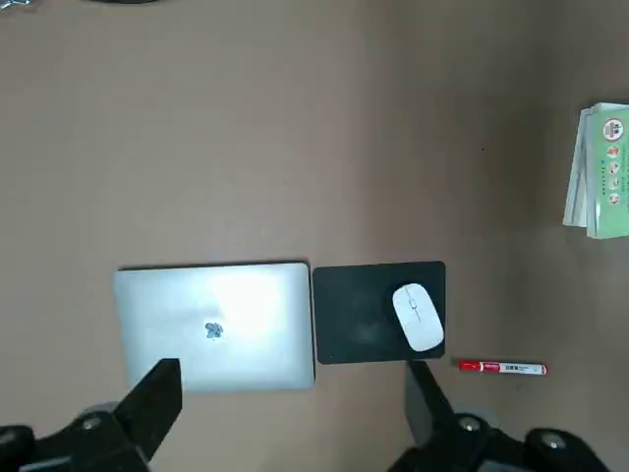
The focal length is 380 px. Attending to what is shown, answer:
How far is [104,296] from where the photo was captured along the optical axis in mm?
605

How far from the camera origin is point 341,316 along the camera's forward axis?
0.609 m

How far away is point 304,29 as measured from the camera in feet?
1.763

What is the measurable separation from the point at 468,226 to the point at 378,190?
5.92 inches

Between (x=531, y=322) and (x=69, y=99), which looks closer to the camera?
(x=69, y=99)

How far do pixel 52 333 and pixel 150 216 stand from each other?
260 mm

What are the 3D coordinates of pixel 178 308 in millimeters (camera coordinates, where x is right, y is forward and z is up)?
(-217, 599, -105)

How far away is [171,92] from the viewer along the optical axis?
55.2 cm

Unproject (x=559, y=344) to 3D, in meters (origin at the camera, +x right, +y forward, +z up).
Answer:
(0.399, 0.620, -0.169)

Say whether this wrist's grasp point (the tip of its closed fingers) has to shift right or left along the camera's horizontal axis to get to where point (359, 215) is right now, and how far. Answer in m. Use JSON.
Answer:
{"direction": "right", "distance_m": 0.074}

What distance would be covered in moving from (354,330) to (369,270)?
0.333ft

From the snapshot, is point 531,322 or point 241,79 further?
point 531,322

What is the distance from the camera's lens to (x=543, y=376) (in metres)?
0.629

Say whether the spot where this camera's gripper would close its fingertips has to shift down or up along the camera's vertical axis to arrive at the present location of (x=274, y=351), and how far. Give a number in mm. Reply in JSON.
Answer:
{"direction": "down", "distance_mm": 126}

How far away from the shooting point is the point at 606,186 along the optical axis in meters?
0.534

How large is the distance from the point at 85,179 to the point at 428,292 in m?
0.555

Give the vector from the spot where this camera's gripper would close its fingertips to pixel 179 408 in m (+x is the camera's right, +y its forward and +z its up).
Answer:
(-0.041, -0.019, -0.010)

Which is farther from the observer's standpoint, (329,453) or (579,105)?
(329,453)

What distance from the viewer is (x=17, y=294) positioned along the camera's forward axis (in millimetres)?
604

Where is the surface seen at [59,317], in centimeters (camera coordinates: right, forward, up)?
(-41.5, 61.1, -12.2)

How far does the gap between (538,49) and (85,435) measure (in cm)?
66.8

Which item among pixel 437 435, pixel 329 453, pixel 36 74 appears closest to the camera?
pixel 437 435

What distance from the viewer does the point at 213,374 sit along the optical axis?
61.9 cm

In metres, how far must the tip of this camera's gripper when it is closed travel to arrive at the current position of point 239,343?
0.481

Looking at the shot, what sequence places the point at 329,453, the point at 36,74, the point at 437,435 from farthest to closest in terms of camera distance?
the point at 329,453, the point at 36,74, the point at 437,435

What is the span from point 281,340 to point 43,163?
45.1 centimetres

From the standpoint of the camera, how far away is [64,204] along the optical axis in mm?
579
